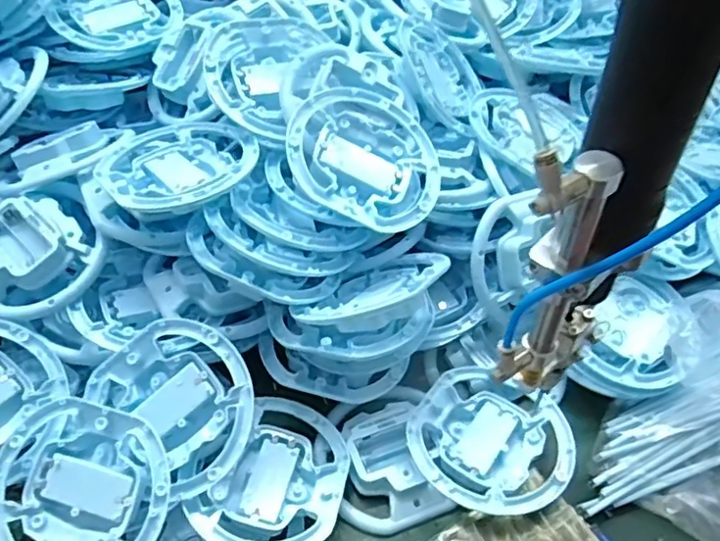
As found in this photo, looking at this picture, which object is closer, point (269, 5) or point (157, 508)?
point (157, 508)

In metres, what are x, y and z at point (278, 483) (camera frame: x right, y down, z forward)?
(-0.052, 0.136, 0.385)

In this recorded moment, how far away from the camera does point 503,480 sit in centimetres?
38.1

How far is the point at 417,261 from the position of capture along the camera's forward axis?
418mm

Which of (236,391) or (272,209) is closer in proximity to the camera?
(236,391)

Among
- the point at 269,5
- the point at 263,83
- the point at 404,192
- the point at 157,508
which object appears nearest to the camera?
the point at 157,508

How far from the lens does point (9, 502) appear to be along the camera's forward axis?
344 millimetres

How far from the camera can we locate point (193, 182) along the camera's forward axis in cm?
38.7

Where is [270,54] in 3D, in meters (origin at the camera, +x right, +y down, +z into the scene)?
(-0.066, -0.160, 0.449)

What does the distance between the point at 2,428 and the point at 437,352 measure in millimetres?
299

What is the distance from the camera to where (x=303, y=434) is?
408 mm

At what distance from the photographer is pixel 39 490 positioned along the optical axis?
13.66 inches

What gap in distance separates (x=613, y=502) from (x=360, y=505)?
0.532 ft

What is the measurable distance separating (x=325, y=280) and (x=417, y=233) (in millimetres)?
86

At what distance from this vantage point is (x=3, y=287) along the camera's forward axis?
1.302 ft

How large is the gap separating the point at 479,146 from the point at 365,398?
204 mm

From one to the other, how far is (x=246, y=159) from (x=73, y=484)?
0.22 meters

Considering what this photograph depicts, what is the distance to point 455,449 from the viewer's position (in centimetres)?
40.0

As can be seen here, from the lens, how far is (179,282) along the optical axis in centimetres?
41.3

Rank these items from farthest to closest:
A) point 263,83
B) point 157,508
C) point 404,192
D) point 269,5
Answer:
point 269,5, point 263,83, point 404,192, point 157,508

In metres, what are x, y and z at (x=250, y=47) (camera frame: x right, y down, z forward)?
(-0.080, -0.162, 0.440)

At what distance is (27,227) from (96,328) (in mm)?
88

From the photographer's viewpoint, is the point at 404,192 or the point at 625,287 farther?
the point at 625,287
